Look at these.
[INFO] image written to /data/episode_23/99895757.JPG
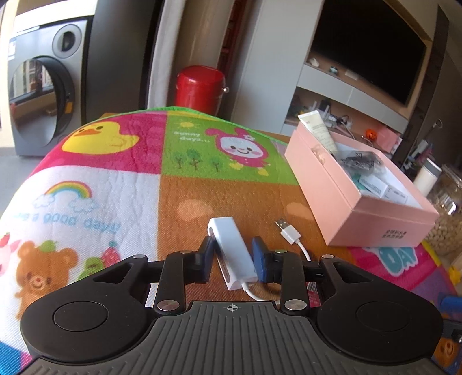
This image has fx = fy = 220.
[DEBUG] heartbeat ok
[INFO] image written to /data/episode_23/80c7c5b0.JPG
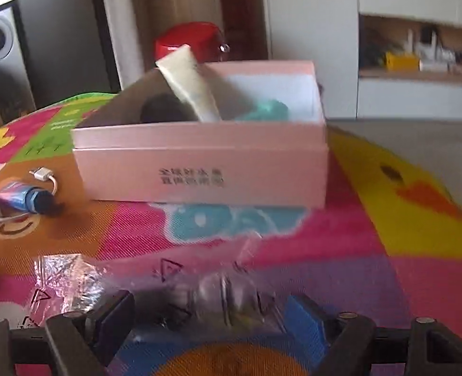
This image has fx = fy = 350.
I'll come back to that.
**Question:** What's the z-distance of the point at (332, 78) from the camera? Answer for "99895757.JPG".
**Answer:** approx. 1.529 m

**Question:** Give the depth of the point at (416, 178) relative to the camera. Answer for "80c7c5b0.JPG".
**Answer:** approx. 0.317 m

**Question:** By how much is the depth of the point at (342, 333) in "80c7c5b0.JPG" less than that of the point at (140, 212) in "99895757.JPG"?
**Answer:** 0.099 m

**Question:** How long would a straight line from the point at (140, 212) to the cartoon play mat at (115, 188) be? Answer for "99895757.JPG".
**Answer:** approx. 0.043 m

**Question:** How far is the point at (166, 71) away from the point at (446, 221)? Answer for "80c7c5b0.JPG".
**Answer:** approx. 0.341 m

